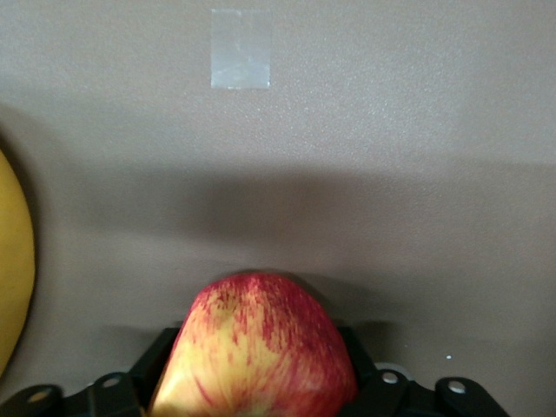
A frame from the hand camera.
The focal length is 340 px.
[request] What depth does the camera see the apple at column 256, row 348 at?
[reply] Roughly 10.1 centimetres.
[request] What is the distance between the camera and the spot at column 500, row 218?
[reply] 14.3 centimetres from the camera.
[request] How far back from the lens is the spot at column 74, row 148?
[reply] Roughly 13.9 centimetres from the viewpoint.
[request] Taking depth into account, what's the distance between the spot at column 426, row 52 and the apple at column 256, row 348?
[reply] ~12.5 centimetres
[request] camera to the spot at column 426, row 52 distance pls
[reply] The spot at column 426, row 52 sits about 13.1 centimetres away.
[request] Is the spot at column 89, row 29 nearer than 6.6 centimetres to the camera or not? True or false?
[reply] False
